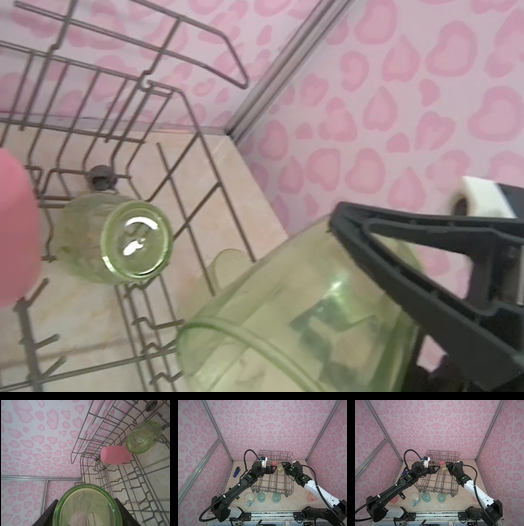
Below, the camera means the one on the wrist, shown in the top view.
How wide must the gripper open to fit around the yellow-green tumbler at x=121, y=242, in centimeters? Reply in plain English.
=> The yellow-green tumbler at x=121, y=242 measures 7.4 cm across.
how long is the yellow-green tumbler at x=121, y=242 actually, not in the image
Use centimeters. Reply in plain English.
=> Measured end to end, the yellow-green tumbler at x=121, y=242 is approximately 10.7 cm.
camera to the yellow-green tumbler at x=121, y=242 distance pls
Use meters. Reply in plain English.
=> The distance from the camera to the yellow-green tumbler at x=121, y=242 is 0.364 m.
